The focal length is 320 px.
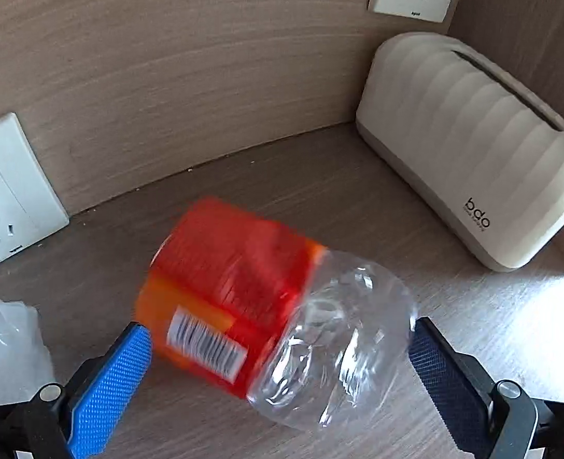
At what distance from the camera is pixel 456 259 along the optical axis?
18.4cm

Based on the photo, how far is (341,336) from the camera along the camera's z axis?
0.336 ft

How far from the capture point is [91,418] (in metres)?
0.064

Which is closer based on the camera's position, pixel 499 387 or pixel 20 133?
pixel 499 387

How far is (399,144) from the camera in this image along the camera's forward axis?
204 mm

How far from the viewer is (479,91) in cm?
14.7

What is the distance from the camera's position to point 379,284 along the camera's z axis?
0.369ft

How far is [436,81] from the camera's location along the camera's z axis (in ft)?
0.534

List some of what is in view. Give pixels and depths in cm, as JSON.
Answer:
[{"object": "orange label", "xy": [259, 306], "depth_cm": 10.5}, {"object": "cream ribbed tissue box", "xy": [478, 145], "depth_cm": 15.2}]

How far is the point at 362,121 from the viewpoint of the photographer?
0.226m

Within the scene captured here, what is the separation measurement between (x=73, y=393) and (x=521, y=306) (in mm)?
243

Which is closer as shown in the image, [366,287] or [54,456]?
[54,456]

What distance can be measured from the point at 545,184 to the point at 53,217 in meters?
0.278

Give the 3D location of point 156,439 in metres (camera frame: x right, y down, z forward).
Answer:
(-0.056, 0.092, 0.110)

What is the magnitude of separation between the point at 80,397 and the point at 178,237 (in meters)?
0.070

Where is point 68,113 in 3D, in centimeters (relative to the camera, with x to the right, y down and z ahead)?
(-10.6, -5.8, 12.5)

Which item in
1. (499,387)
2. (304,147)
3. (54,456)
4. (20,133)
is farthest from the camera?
(304,147)

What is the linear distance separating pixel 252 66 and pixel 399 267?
145 millimetres
